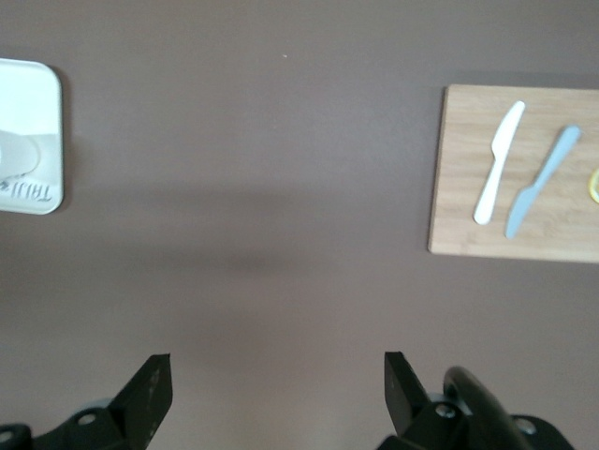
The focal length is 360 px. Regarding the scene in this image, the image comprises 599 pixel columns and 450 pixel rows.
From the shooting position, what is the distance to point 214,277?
1.871 ft

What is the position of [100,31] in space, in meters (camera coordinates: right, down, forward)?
(-0.288, -0.279, 0.513)

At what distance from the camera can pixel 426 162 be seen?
526 mm

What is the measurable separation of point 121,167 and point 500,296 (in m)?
0.613

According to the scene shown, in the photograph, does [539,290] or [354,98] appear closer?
[354,98]

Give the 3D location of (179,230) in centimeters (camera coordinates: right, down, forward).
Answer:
(-18.9, 0.6, 55.9)

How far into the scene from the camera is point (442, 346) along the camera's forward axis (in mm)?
573

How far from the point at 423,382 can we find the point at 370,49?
516 mm

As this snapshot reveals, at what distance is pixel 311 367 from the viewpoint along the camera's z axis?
1.934ft

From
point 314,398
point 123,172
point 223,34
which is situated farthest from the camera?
point 314,398

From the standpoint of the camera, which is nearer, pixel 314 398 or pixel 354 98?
pixel 354 98

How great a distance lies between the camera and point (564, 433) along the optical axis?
590 millimetres

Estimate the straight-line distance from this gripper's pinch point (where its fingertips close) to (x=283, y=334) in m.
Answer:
0.433

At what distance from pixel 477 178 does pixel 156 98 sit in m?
0.479

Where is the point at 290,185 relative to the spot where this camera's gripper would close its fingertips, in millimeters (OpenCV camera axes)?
(-6, -121, 376)

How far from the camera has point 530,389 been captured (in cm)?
57.9

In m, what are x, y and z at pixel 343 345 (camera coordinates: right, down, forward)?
(0.066, 0.191, 0.580)

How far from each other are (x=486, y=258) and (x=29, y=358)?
76.5 cm

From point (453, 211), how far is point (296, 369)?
351mm

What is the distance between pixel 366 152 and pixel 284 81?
0.155m

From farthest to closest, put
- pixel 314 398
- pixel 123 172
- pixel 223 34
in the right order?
pixel 314 398 → pixel 123 172 → pixel 223 34

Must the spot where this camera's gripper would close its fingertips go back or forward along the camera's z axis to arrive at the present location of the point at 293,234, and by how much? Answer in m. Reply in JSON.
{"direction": "forward", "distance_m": 0.389}

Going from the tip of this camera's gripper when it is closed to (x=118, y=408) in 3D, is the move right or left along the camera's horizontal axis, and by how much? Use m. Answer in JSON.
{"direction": "left", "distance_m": 0.047}

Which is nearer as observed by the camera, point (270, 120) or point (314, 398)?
point (270, 120)

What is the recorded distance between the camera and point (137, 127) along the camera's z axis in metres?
0.535

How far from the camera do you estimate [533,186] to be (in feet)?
1.688

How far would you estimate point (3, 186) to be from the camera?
55.6cm
